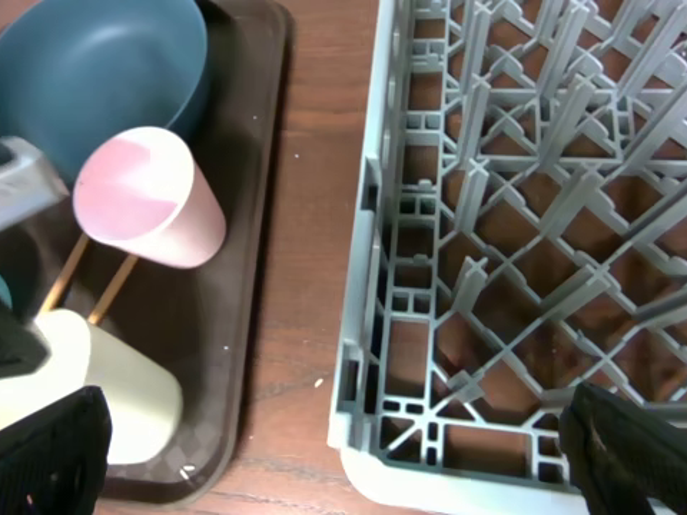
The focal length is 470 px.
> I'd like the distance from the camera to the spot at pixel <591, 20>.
34.3 centimeters
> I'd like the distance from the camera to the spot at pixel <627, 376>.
27.8 centimeters
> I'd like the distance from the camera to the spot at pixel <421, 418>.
27.3 centimeters
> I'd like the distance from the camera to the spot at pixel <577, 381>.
27.6 centimeters
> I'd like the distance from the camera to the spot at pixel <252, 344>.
31.6 centimeters
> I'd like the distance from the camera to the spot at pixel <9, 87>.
38.1 centimeters
